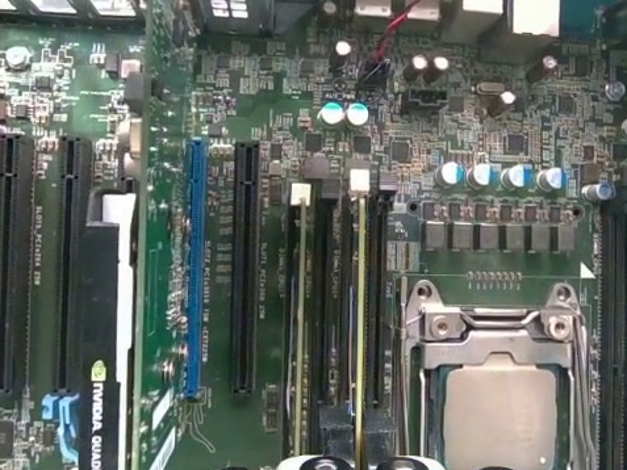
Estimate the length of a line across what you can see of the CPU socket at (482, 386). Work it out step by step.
Actual span ≈ 7.5 cm
Edge pixels: (404, 384), (591, 389)
Apparent span = √((591 − 404)² + (389 − 384)²) = 187 px
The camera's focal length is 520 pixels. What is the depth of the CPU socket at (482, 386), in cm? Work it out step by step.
Distance from the camera = focal length × actual span / apparent span = 520 × 7.5 / 187 = 20.9 cm
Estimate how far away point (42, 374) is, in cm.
18.6
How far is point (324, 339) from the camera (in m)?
0.193
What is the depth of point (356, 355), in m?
0.186
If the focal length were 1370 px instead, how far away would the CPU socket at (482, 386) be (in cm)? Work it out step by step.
Distance from the camera = focal length × actual span / apparent span = 1370 × 7.5 / 187 = 54.9 cm
